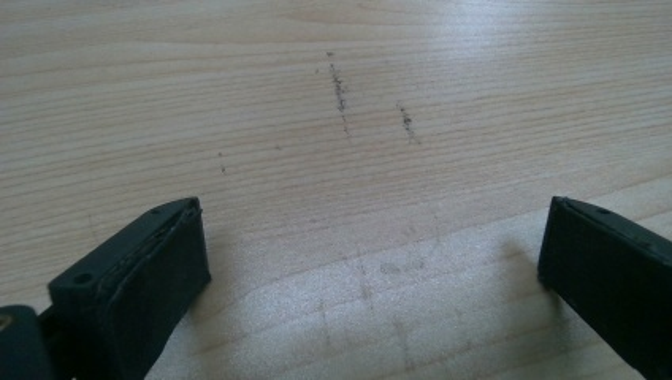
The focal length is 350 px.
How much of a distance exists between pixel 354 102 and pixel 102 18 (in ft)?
0.38

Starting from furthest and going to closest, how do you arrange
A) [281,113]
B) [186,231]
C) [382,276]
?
1. [281,113]
2. [382,276]
3. [186,231]

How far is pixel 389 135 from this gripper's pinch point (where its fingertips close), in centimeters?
2.8

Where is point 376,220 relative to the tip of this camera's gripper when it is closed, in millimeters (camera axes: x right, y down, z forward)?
(2, 2, -10)

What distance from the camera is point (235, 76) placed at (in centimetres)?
12.9

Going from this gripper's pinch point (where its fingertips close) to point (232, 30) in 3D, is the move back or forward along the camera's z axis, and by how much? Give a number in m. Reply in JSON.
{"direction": "forward", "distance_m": 0.026}

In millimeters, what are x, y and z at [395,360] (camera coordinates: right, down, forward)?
(15, 43, 86)

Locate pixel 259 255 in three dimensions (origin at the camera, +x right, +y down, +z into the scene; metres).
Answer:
(-0.022, 0.019, 0.099)

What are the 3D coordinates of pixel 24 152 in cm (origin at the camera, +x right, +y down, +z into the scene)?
(-10.4, -1.3, 11.4)

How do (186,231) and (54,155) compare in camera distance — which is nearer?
(186,231)

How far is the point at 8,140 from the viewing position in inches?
4.58

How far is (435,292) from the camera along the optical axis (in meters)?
0.09

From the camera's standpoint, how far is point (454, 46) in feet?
0.44

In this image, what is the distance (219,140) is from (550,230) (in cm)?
10.1

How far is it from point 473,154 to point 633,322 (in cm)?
6.2

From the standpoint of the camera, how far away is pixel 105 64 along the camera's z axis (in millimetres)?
132

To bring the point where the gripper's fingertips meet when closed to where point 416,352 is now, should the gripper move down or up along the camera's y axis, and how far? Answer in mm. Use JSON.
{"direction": "down", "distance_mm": 34}

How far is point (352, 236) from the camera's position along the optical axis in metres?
0.10

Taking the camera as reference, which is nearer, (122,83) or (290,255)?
(290,255)

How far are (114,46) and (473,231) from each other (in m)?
0.15

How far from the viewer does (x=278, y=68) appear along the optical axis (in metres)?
0.13

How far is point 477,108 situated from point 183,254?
4.13 inches

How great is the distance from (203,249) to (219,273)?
0.057ft

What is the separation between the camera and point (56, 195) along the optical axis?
0.11m

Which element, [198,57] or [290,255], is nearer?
[290,255]

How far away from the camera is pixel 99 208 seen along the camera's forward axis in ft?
0.35

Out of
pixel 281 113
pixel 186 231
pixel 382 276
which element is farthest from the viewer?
pixel 281 113
